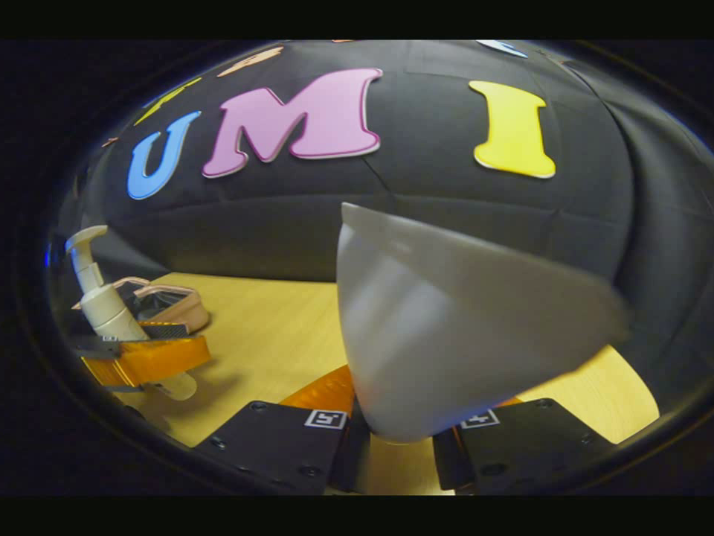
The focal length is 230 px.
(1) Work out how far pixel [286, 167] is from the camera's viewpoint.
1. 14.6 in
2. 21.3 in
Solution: 1.
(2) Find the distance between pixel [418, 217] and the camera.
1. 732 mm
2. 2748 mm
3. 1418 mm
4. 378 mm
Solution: 4.
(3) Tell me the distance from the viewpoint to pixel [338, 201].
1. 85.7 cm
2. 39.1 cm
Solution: 2.
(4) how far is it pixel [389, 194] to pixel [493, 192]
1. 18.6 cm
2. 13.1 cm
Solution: 1.
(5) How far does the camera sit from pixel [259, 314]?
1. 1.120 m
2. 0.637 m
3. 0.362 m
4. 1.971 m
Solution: 3.
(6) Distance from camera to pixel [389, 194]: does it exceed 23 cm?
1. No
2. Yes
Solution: 2.
